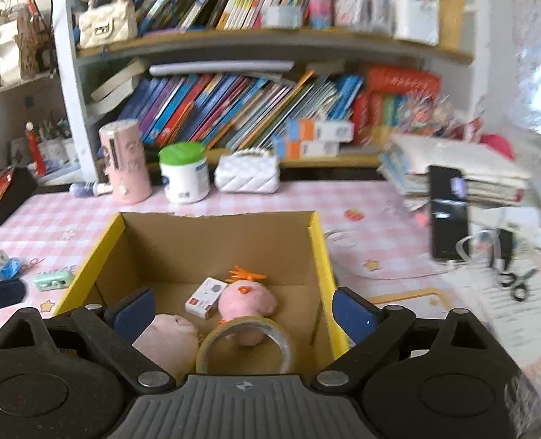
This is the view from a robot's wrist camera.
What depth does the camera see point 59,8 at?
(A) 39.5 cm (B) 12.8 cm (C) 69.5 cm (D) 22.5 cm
(A) 39.5 cm
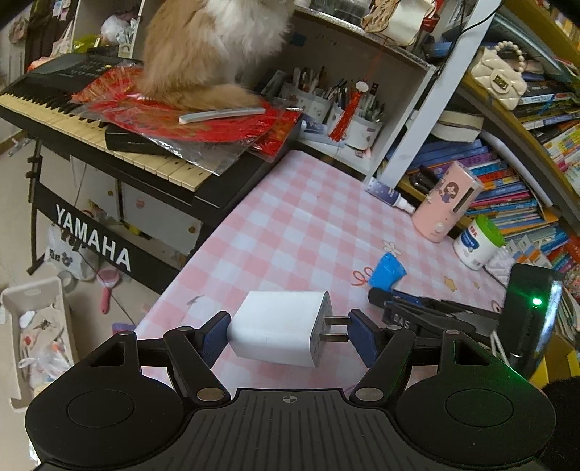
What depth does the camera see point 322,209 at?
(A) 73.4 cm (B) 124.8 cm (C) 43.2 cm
(C) 43.2 cm
